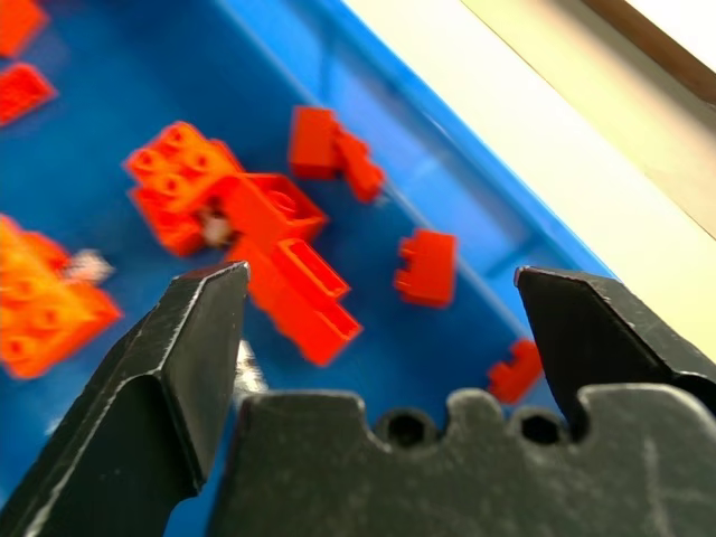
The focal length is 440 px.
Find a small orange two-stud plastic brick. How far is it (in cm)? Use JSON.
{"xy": [426, 280], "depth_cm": 17.6}
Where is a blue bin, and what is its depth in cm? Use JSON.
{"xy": [132, 66], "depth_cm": 22.1}
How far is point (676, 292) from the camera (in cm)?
20.0
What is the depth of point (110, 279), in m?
0.19
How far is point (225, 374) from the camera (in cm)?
8.2
